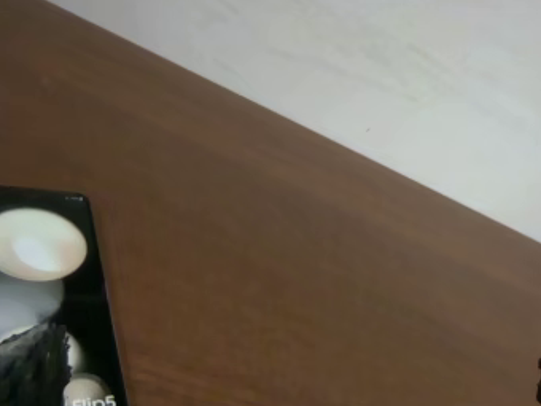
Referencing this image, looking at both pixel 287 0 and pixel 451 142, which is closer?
pixel 287 0

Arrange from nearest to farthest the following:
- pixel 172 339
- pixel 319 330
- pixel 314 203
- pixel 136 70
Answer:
pixel 172 339
pixel 319 330
pixel 314 203
pixel 136 70

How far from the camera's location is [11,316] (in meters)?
0.273

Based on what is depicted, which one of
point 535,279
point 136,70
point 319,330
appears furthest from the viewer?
point 535,279

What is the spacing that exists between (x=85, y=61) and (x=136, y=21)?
3.93 inches

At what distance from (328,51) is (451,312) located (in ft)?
1.034

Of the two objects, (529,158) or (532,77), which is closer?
(532,77)

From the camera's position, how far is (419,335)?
415 mm

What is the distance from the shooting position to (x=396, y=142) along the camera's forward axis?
63.5cm

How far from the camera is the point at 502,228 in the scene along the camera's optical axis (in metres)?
0.672

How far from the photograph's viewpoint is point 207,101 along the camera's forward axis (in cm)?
57.3

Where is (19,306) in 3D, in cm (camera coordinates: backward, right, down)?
(-27.9, -12.8, 5.3)

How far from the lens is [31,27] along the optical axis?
1.712ft

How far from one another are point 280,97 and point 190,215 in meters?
0.264

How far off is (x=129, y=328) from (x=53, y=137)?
180 millimetres

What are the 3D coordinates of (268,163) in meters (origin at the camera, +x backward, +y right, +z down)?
(-0.525, -0.001, -0.041)

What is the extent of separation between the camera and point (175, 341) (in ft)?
1.021

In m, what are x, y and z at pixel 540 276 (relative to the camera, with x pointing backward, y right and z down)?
(-0.609, 0.331, 0.090)

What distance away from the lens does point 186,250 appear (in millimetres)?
375

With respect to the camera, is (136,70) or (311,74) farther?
(311,74)

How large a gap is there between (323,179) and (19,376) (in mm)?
481

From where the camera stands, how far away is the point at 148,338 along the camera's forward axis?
0.305m
